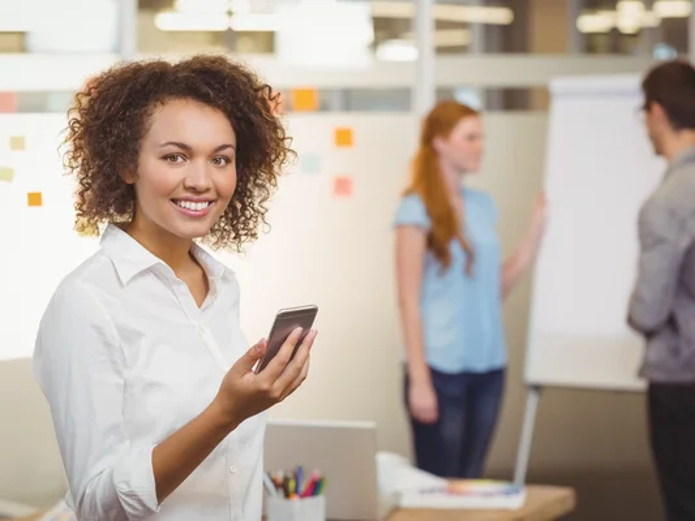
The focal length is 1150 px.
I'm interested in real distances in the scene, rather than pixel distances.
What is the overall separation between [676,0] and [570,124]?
91cm

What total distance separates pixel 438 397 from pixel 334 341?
91 cm

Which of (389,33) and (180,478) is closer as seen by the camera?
(180,478)

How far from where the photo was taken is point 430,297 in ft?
11.2

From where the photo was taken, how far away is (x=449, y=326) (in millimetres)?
3363

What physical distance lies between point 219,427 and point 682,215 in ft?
6.46

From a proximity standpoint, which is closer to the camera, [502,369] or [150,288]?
[150,288]

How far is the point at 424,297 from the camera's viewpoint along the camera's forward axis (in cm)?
342

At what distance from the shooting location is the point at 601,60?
446cm

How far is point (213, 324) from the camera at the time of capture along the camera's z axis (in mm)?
1422

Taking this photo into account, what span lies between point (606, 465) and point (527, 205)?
1111 millimetres

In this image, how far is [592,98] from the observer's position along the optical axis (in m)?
3.96

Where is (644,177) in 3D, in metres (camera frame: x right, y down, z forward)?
(1.01, -0.28, 3.90)

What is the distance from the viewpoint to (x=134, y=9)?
3679 millimetres

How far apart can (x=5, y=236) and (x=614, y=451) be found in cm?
289

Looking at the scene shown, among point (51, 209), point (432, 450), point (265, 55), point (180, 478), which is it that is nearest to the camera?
point (180, 478)

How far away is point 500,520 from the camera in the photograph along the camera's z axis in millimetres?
2089

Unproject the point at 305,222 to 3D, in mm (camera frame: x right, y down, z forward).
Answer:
(-149, -137, 4090)

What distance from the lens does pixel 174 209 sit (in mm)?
1357

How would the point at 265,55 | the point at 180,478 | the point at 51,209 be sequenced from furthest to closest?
the point at 265,55 > the point at 51,209 > the point at 180,478

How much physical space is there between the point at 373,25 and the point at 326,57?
23cm

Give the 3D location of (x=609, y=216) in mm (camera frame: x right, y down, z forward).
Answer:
(893, -149, 3905)

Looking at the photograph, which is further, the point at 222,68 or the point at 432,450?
the point at 432,450
